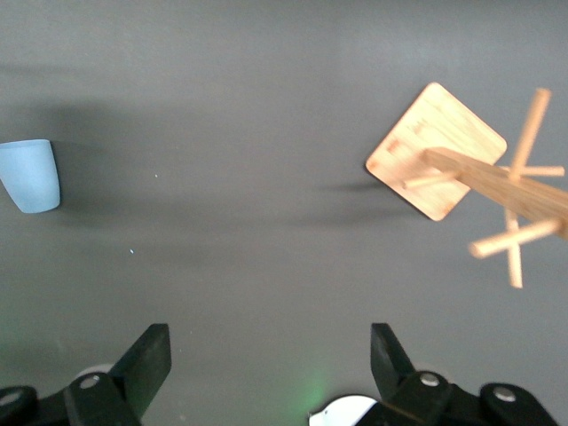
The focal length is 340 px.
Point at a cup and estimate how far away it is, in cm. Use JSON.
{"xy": [31, 175], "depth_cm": 53.8}
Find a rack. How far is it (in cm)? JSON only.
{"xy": [461, 169], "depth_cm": 40.7}
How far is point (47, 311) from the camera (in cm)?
65.8
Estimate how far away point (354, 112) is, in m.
0.522
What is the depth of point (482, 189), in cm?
36.4
